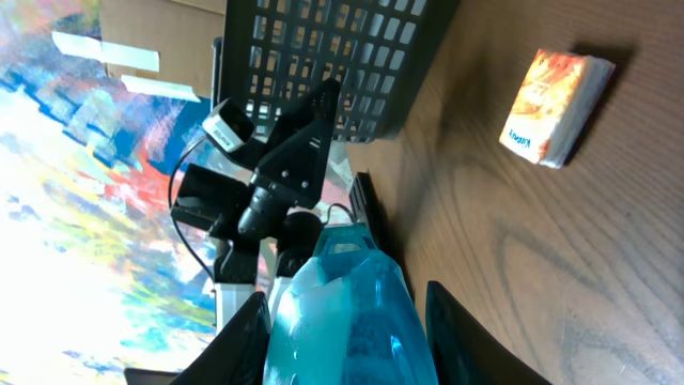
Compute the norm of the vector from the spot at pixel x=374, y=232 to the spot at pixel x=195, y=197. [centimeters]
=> 26.6cm
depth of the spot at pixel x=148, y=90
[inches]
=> 35.0in
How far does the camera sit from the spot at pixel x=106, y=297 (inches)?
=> 52.1in
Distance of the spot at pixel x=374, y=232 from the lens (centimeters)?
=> 53.3cm
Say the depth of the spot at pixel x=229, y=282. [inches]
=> 17.9in
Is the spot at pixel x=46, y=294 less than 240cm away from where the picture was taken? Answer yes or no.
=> yes
